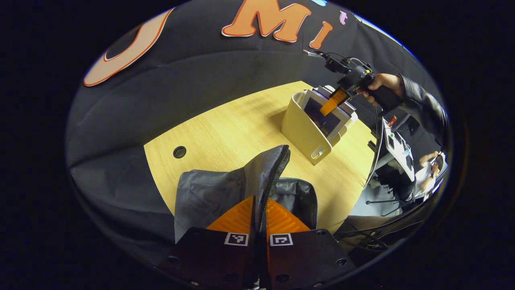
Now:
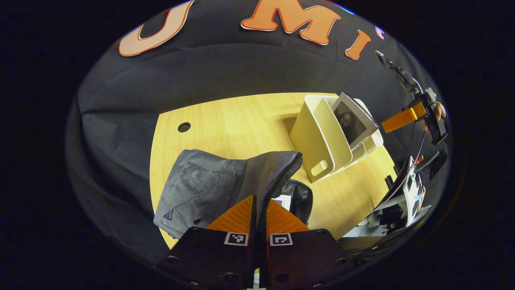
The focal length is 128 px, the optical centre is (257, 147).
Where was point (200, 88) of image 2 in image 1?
[182, 106]
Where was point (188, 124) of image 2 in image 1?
[182, 147]
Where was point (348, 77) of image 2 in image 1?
[311, 64]
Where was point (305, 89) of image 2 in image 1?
[276, 84]
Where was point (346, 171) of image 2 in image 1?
[336, 148]
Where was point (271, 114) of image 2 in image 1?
[257, 115]
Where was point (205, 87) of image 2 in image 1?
[186, 104]
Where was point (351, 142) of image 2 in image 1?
[337, 124]
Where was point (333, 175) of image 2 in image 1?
[329, 154]
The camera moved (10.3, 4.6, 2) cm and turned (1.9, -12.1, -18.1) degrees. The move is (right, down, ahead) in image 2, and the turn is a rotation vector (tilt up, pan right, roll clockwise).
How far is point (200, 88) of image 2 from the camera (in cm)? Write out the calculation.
Same point in image 1: (182, 106)
Lens distortion: too large to triangulate
Estimated depth ≈ 43.1 cm
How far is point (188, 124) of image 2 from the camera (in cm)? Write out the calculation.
Same point in image 1: (182, 147)
Lens distortion: too large to triangulate
Estimated depth ≈ 45.6 cm
